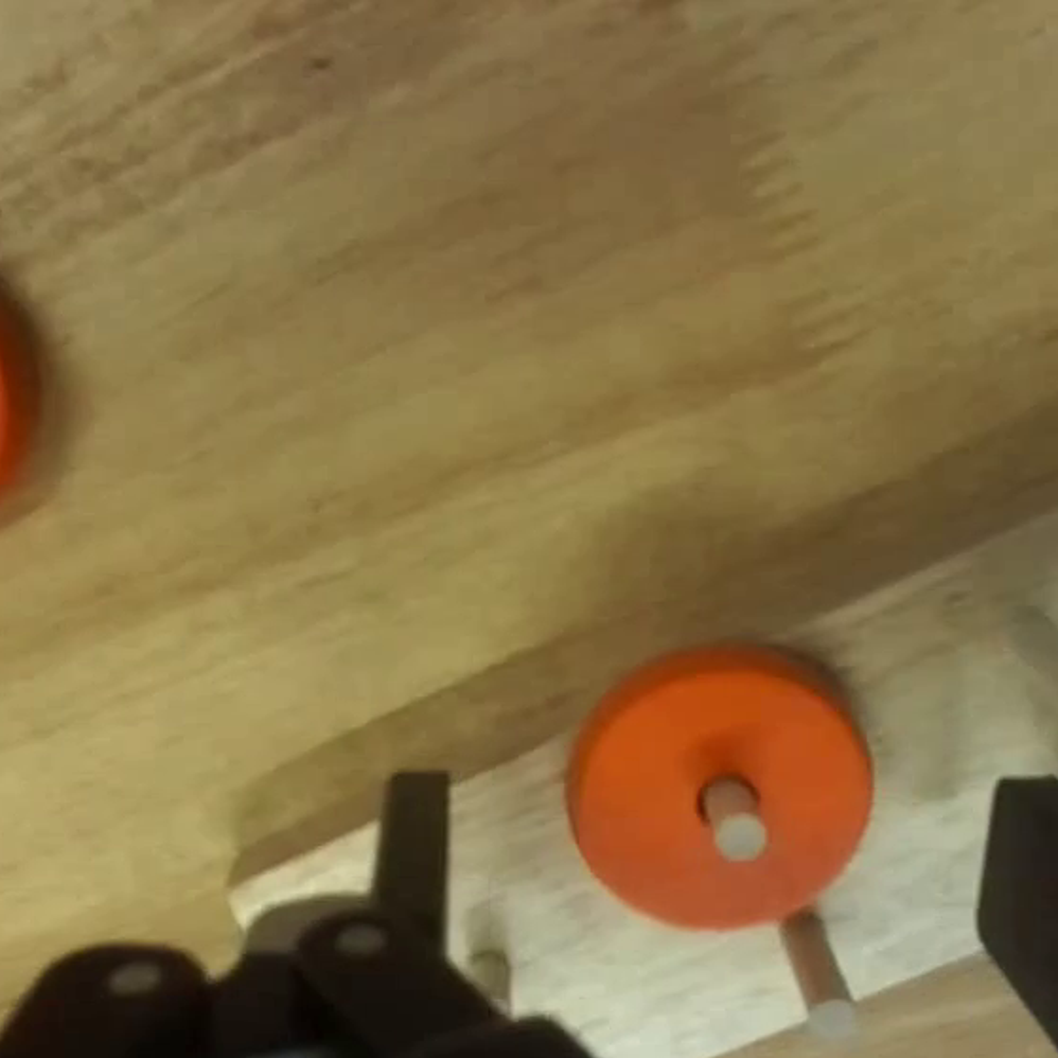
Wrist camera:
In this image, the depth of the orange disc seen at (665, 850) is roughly 176 mm.
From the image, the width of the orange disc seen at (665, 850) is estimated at 38 mm.
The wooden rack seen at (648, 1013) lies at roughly 194 mm from the camera.
